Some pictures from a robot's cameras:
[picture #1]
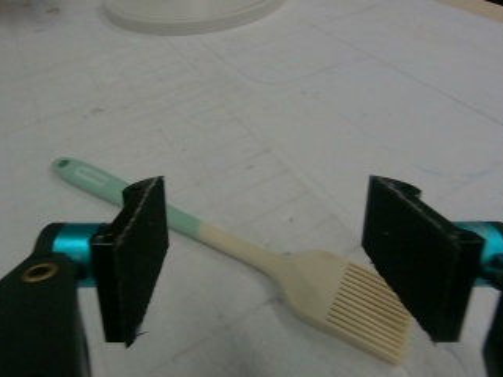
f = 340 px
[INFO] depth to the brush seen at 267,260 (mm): 153
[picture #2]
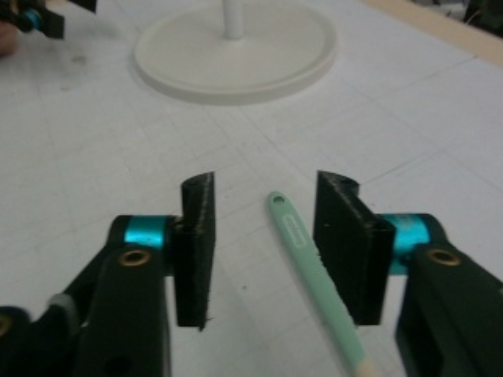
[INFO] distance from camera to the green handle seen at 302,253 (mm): 194
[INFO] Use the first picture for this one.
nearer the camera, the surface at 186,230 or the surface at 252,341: surface at 252,341
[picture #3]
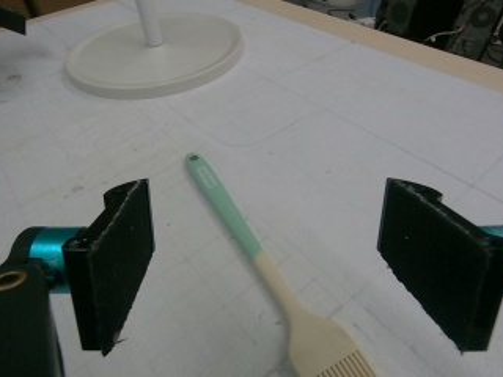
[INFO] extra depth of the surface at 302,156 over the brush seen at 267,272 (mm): 73
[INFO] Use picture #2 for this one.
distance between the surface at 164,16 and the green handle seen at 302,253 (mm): 371
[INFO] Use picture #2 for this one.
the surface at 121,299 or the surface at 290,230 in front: surface at 121,299
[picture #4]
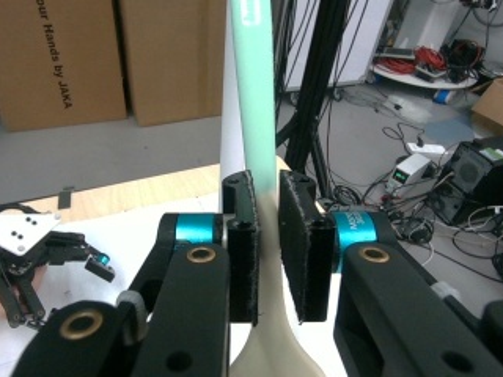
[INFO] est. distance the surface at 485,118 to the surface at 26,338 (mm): 2721
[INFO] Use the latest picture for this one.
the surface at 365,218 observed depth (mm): 87
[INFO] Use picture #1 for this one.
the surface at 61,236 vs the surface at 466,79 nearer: surface at 61,236
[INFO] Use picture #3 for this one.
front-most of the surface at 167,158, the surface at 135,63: surface at 167,158
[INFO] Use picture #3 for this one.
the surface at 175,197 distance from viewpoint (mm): 238
